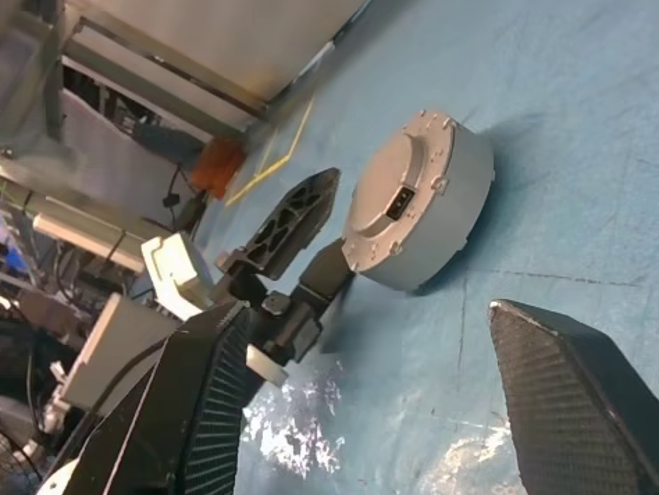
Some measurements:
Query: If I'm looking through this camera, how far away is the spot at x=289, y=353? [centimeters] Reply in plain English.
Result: The depth of the spot at x=289, y=353 is 32.5 centimetres.
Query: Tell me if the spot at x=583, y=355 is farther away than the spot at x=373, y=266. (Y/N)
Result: N
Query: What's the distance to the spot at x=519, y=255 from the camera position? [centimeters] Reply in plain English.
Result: From the look of it, the spot at x=519, y=255 is 24.2 centimetres from the camera.
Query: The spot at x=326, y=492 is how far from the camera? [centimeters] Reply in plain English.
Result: The z-distance from the camera to the spot at x=326, y=492 is 28.7 centimetres.
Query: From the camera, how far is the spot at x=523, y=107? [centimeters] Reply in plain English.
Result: Measured from the camera, the spot at x=523, y=107 is 29.0 centimetres away.
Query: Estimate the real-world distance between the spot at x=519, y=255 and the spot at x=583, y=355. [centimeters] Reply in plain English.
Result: Measured point to point, the spot at x=519, y=255 and the spot at x=583, y=355 are 17.3 centimetres apart.
